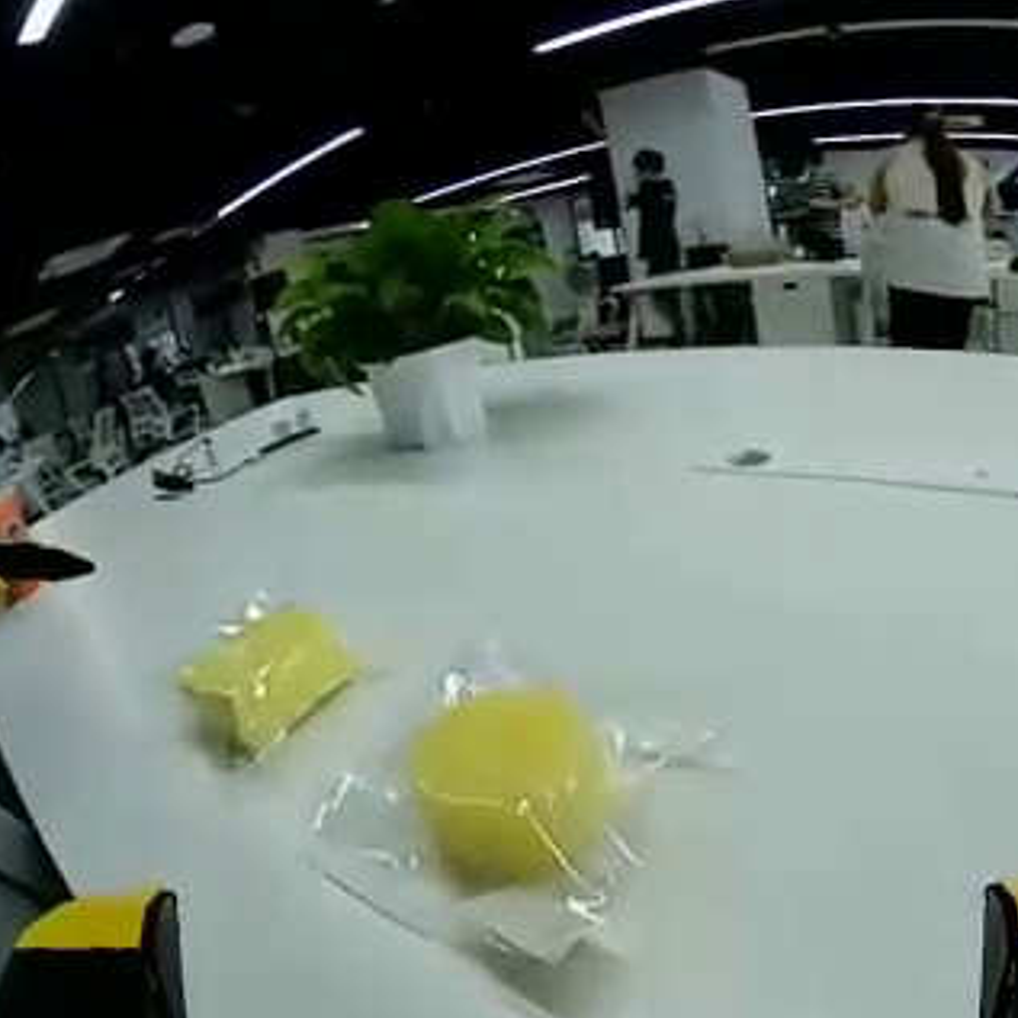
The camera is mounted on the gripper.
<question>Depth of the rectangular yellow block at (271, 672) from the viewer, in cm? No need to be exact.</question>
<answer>The camera sees the rectangular yellow block at (271, 672) at a depth of 35 cm.</answer>
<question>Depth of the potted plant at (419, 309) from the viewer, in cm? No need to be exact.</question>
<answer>The camera sees the potted plant at (419, 309) at a depth of 76 cm.</answer>
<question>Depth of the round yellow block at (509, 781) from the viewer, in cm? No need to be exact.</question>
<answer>The camera sees the round yellow block at (509, 781) at a depth of 24 cm.</answer>
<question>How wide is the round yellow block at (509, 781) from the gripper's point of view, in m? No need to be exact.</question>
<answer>The span of the round yellow block at (509, 781) from edge to edge is 0.08 m.</answer>
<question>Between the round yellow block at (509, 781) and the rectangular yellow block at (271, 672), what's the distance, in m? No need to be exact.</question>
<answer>The round yellow block at (509, 781) and the rectangular yellow block at (271, 672) are 0.19 m apart.</answer>
